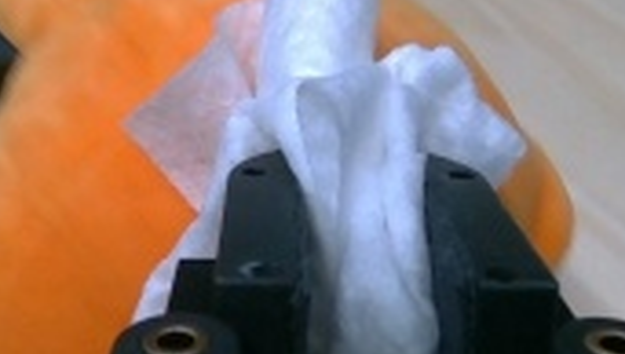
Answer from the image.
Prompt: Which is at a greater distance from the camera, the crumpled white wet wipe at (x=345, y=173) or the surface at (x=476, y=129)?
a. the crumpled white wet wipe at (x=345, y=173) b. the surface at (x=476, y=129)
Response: b

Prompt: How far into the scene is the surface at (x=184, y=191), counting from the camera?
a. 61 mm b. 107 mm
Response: b

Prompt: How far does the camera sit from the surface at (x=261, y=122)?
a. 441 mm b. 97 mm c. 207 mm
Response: b

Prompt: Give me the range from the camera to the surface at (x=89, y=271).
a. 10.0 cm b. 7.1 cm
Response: a

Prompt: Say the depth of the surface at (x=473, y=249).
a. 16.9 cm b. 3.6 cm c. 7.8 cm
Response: c

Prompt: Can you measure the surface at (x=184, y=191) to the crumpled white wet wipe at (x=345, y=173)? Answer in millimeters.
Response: 26 mm

